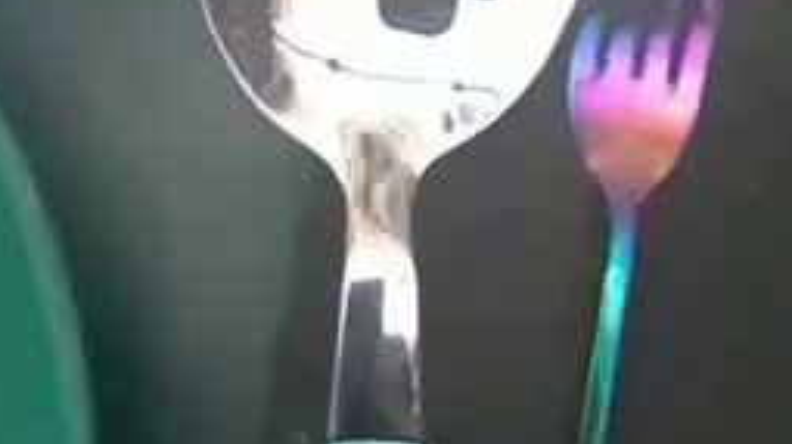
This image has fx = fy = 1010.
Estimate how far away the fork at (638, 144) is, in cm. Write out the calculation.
Real span: about 1.9 cm
Edges: (571, 130), (680, 154)
Span in the image = sqrt((680 - 571)^2 + (154 - 130)^2) = 112 px
Depth = focal length * real span / span in the image = 1010 * 1.9 / 112 = 17.1 cm
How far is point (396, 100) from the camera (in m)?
0.116
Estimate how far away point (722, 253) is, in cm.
17.2
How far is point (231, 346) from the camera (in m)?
0.192
